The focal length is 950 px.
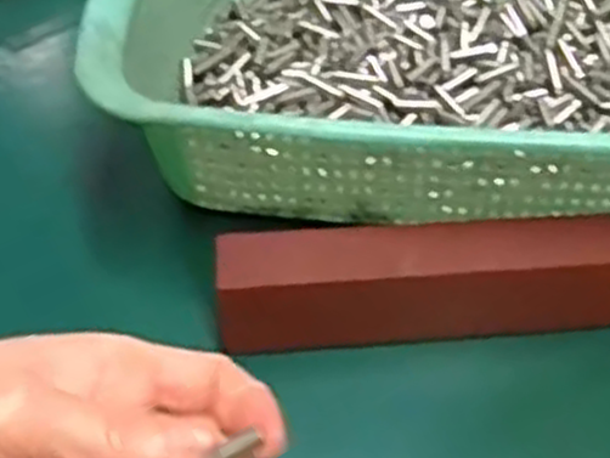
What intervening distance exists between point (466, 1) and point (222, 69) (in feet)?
0.472

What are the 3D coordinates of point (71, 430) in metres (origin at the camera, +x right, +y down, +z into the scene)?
(-0.056, 0.049, 0.241)

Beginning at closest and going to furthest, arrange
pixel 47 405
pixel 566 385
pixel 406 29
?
pixel 47 405 → pixel 566 385 → pixel 406 29

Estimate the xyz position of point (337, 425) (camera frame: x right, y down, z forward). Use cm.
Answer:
(1.2, 6.8, 33.1)

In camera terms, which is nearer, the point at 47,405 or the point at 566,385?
the point at 47,405

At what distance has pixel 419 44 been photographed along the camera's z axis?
0.453m

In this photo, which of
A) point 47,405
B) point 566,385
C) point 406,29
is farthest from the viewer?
point 406,29

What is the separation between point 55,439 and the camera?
239 millimetres

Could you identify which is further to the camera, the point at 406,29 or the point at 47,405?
the point at 406,29

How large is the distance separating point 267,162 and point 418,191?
59 mm

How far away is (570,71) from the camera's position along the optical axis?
441mm

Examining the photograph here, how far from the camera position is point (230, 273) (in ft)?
1.094

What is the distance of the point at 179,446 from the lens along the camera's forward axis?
0.800ft

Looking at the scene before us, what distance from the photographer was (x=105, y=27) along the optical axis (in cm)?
36.9

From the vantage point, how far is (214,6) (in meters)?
0.488

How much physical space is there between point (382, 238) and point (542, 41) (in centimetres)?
17.2

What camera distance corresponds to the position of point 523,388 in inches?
13.32

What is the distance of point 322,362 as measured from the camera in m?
0.353

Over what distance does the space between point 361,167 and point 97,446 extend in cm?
15.7

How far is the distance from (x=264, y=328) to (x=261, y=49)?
151 mm

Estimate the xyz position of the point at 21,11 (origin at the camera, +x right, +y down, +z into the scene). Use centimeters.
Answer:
(-15.2, -11.8, 52.3)

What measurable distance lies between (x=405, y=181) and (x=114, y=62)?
0.119 m
